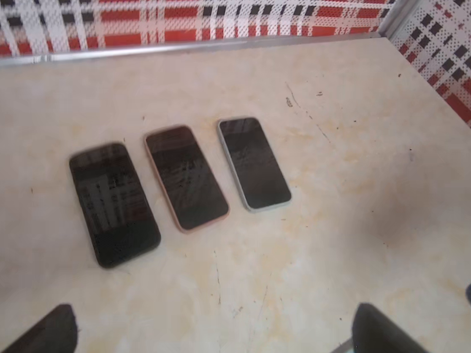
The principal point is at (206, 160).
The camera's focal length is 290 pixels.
[request] the fingertips are the origin. camera axes are x right, y up, z forward. where is the dark phone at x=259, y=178, in m?
[reply] (0.067, 0.027, 0.317)
